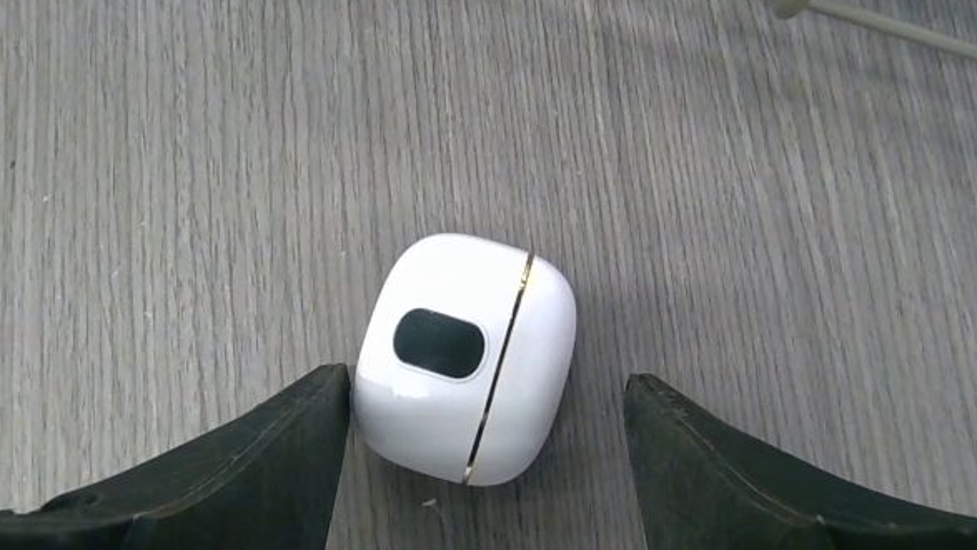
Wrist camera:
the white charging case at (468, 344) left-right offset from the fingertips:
0.003 m left
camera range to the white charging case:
0.134 m
